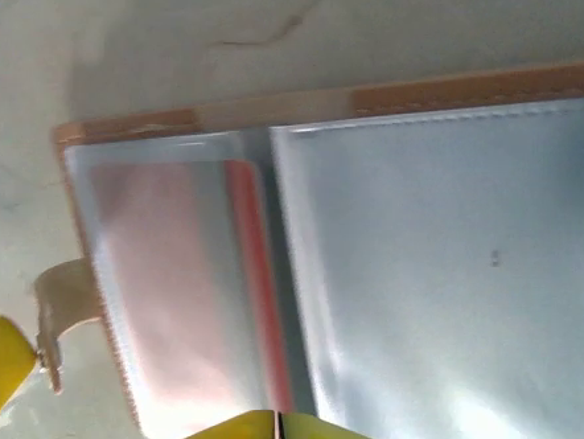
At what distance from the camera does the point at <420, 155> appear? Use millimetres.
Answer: 82 millimetres.
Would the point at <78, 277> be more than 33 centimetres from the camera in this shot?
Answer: No.
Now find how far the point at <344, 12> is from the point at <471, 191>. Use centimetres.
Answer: 3.8 centimetres.
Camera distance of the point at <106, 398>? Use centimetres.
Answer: 19.2 centimetres.
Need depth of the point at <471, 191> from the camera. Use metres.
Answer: 0.081 metres.
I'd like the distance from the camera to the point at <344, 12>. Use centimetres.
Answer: 9.2 centimetres.
